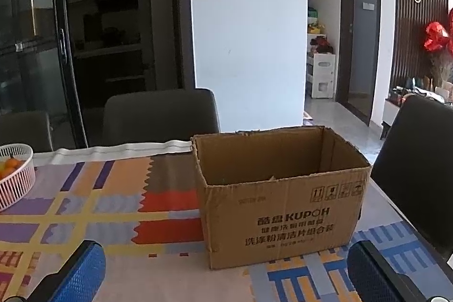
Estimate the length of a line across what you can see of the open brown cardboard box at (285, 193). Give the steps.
Physical size ~ 20.5 cm
Opposite edges: (278, 128), (292, 256)
Apparent size = sqrt((292 - 278)**2 + (256 - 128)**2) = 129 px
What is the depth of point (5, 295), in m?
0.329
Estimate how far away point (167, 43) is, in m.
1.536
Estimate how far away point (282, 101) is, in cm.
158.8
